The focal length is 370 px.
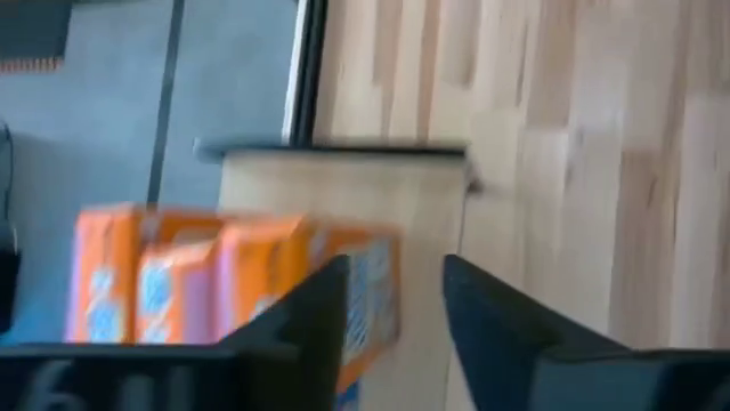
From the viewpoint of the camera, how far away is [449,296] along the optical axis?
0.324 feet

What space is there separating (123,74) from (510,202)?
195.8 cm

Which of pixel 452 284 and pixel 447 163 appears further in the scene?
pixel 447 163

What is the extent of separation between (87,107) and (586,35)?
84.95 inches

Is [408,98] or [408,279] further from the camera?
[408,98]

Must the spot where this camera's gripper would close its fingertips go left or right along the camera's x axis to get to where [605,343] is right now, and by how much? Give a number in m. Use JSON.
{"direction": "right", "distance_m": 0.029}

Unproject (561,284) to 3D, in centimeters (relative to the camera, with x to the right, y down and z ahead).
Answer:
(17.9, 7.0, 33.9)

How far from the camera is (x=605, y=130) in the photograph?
33.5cm

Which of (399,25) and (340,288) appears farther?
(399,25)

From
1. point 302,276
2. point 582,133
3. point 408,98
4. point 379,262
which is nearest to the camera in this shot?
point 302,276

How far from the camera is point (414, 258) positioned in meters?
0.241

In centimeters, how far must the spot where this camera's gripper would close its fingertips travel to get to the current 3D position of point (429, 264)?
13.2

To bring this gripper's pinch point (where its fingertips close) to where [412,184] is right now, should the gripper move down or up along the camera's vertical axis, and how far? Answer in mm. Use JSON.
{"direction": "up", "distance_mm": 35}

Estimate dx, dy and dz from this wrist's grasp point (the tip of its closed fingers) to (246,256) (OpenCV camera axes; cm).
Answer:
(-5.4, -0.2, 2.6)

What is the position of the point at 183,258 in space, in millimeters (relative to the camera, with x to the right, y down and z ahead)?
(-74, 20, 147)

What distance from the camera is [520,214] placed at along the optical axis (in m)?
0.356

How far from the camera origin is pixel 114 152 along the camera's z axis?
1.699m

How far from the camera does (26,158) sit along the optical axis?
192.8 cm

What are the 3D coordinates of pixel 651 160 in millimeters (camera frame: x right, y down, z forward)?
(249, -42, 320)

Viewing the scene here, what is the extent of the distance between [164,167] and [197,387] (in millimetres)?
1816

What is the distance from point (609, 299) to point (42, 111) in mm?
2548

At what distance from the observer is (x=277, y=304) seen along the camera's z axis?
7.3 centimetres

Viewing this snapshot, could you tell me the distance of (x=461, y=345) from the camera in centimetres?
9.2

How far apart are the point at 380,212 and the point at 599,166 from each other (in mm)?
223

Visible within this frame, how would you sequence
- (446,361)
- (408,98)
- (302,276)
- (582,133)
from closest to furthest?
(302,276)
(446,361)
(582,133)
(408,98)

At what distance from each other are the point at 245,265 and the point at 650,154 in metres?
0.353

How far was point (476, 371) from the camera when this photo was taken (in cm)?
8.3
